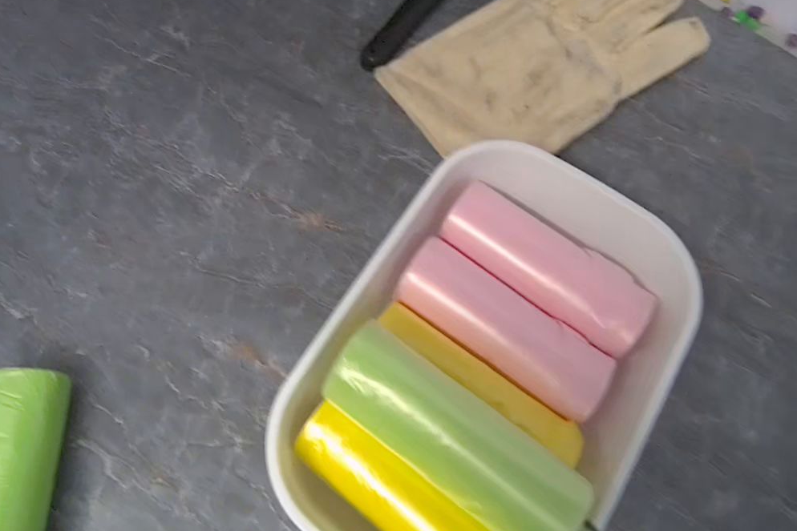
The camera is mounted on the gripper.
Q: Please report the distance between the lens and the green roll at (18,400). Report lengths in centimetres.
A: 31
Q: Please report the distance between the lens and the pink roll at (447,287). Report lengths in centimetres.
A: 32
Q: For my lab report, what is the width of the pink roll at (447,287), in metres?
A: 0.04
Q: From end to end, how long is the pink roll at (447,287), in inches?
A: 5
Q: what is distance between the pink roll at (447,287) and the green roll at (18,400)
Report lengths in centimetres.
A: 25
